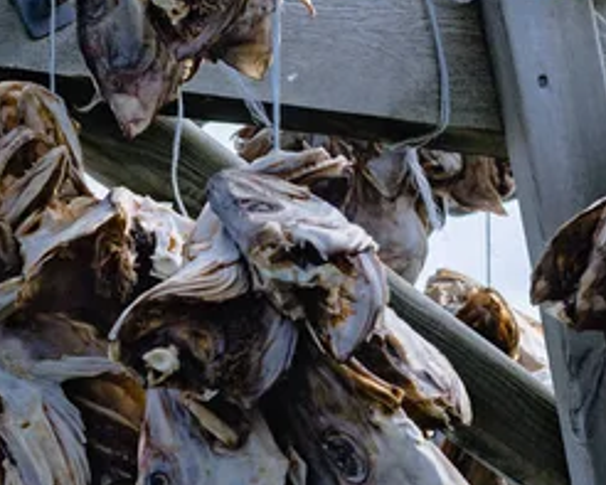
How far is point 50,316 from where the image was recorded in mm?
2391

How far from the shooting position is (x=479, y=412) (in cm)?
301

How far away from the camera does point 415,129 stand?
10.2 feet

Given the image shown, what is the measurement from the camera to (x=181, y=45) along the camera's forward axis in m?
2.47

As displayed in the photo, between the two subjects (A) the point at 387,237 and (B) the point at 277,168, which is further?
(A) the point at 387,237

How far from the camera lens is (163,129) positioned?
300 cm

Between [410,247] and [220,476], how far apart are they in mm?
1464

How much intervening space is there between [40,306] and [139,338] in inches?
17.9

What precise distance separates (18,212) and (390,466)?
61 centimetres

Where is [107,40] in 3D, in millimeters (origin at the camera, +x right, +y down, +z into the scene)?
(-206, -212, 2556)

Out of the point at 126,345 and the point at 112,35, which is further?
the point at 112,35

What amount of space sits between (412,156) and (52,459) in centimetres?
121

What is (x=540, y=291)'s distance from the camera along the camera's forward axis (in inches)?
98.3

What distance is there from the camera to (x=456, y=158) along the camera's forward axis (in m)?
3.53

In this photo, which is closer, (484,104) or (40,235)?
(40,235)

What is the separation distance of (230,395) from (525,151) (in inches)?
45.9

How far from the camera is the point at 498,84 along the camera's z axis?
124 inches

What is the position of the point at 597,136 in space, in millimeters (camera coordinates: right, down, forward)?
(366, -132, 3039)

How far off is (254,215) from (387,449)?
0.72ft

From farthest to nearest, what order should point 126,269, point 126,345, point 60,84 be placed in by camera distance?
point 60,84
point 126,269
point 126,345

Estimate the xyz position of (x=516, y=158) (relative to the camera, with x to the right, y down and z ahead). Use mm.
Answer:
(270, -106, 3097)

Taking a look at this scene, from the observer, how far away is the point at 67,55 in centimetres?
287

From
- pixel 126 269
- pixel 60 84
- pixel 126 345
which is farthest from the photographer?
pixel 60 84
